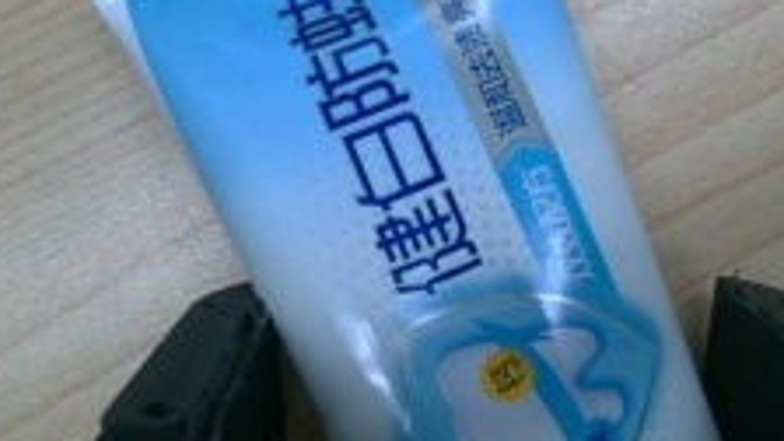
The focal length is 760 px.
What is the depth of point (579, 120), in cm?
9.2
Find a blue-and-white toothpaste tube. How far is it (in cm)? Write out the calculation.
Position in the image: (334, 8)
Edge pixels: (306, 373), (649, 252)
Apparent size = √((649 - 306)² + (373 - 252)²) = 364 px
Actual size ≈ 4.3 cm
Depth = focal length × actual size / apparent size = 760 × 4.3 / 364 = 9.0 cm
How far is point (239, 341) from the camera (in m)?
0.08
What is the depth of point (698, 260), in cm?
10.7
